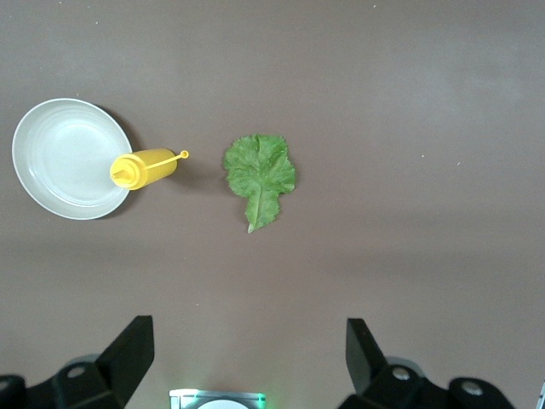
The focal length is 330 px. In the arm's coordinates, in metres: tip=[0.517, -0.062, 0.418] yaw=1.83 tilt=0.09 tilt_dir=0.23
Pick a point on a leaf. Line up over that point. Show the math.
Leaf: at (260, 169)
Where the gripper would land: (266, 191)
Error right in the picture ≈ -0.010 m
Error up in the picture ≈ 0.037 m
Picture right, in the arm's axes = (cos(yaw), sin(yaw)) = (cos(1.83), sin(1.83)) = (-0.256, 0.967)
Picture up, in the arm's axes = (-sin(yaw), cos(yaw)) = (-0.967, -0.256)
Move = error right × picture right + error up × picture up = -0.010 × (-0.256, 0.967) + 0.037 × (-0.967, -0.256) = (-0.033, -0.019) m
New position = tip + move = (0.517, -0.062) + (-0.033, -0.019) = (0.484, -0.081) m
Length of the move = √((-0.033)² + (-0.019)²) = 0.038 m
Already lined up (within 0.02 m)? 0.038 ≥ 0.02, so no
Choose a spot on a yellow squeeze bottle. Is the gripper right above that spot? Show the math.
Yellow squeeze bottle: at (137, 169)
Where the gripper would land: (266, 191)
Error right in the picture ≈ -0.160 m
Error up in the picture ≈ 0.053 m
Picture right, in the arm's axes = (cos(yaw), sin(yaw)) = (cos(1.83), sin(1.83)) = (-0.256, 0.967)
Picture up, in the arm's axes = (-sin(yaw), cos(yaw)) = (-0.967, -0.256)
Move = error right × picture right + error up × picture up = -0.160 × (-0.256, 0.967) + 0.053 × (-0.967, -0.256) = (-0.010, -0.168) m
New position = tip + move = (0.517, -0.062) + (-0.010, -0.168) = (0.507, -0.230) m
Length of the move = √((-0.010)² + (-0.168)²) = 0.168 m
Lined up (within 0.02 m)? 0.168 ≥ 0.02, so no
